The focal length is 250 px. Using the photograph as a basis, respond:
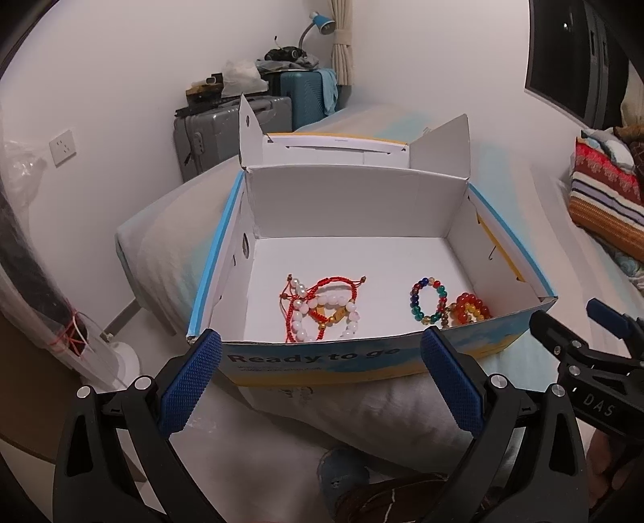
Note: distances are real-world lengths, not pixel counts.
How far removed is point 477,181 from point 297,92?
2.666 ft

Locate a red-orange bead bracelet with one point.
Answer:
[471, 308]

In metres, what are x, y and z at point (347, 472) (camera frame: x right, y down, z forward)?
(0.072, 0.542, 0.471)

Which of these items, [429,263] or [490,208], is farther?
[429,263]

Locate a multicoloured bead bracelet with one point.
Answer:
(428, 300)

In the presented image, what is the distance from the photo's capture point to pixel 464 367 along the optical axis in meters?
0.072

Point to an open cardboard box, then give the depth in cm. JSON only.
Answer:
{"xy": [451, 237], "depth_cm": 38.6}

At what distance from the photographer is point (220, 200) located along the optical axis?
1.422ft

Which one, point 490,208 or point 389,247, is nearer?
point 490,208

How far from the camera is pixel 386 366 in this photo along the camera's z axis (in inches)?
7.80

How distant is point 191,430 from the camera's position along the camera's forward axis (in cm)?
58.4

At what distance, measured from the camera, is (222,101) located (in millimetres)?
711

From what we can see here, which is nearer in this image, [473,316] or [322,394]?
[322,394]

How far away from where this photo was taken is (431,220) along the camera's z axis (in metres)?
0.374

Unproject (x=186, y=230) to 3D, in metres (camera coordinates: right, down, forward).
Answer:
(-0.230, -0.059, 0.380)

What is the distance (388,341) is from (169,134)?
1.011 m

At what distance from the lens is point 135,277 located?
403 millimetres

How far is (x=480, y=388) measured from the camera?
6.0 centimetres

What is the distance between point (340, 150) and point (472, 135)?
1.008m

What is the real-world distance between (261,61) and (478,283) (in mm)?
1236
